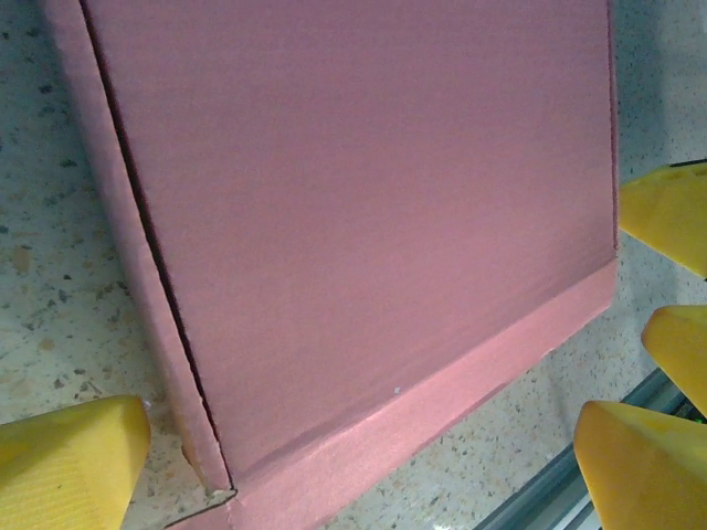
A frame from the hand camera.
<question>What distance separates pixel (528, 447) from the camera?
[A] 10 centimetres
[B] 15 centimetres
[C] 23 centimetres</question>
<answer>C</answer>
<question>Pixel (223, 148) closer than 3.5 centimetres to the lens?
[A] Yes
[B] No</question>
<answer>B</answer>
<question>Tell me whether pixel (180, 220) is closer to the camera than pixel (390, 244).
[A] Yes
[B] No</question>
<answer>A</answer>
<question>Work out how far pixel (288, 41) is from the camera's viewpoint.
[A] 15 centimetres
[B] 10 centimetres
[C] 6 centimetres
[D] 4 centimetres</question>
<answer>B</answer>
